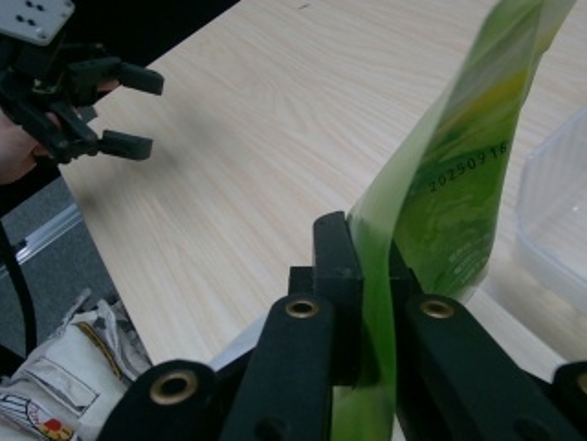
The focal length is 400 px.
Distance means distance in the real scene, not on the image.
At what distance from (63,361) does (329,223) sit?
0.346m

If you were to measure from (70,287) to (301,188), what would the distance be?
1188mm

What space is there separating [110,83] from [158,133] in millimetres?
101

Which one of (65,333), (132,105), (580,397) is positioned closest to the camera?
(580,397)

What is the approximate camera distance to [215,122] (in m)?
0.464

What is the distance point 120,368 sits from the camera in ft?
1.170

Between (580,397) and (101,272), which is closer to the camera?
(580,397)

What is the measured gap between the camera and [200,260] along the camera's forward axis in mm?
367

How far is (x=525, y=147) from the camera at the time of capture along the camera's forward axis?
323 millimetres

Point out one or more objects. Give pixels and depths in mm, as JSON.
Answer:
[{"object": "crumpled white wrapper", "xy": [61, 377], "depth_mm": 341}]

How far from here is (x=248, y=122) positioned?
445 millimetres

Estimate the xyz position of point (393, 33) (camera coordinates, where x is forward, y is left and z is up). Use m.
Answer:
(0.449, -0.115, 0.213)

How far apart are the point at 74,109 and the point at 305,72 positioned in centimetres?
24.2

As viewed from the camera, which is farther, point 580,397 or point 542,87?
point 542,87

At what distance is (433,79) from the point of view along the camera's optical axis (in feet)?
1.293

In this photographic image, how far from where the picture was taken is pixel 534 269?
253 millimetres

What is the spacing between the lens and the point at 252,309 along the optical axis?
325 millimetres

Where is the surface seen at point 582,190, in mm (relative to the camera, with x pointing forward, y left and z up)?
(288, -218, 23)
